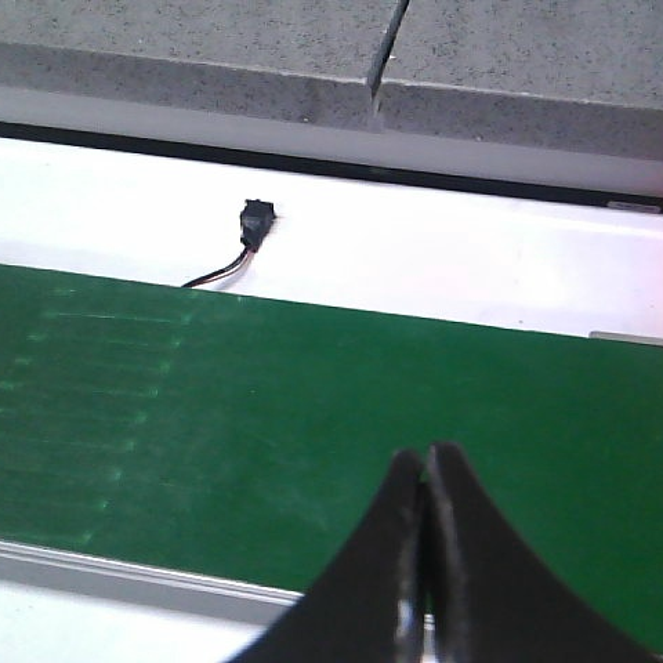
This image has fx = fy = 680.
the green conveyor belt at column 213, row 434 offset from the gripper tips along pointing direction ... 185 millimetres
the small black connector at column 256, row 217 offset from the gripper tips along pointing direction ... 384 millimetres
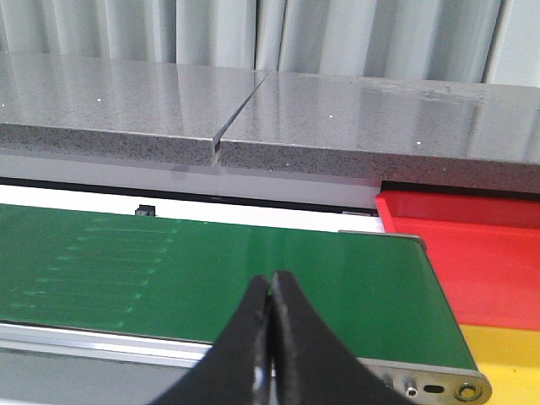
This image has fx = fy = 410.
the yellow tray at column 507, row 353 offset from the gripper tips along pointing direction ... 175 millimetres
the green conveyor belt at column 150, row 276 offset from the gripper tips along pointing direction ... 174 millimetres
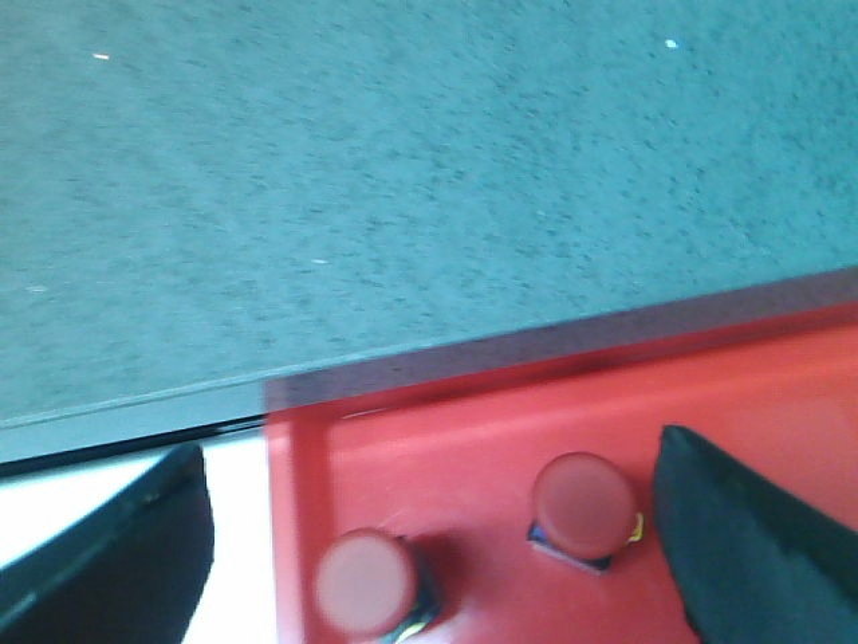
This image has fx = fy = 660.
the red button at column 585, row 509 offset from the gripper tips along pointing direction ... 98 millimetres
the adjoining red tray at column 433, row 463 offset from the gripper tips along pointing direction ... 182 millimetres
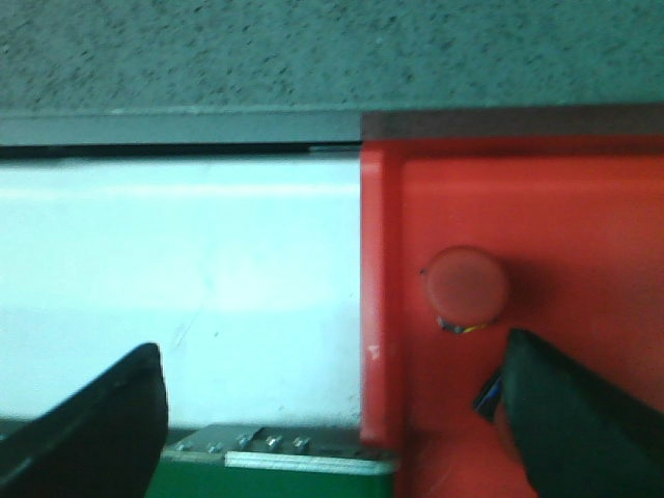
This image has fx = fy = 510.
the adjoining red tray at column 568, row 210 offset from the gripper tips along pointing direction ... 192 millimetres
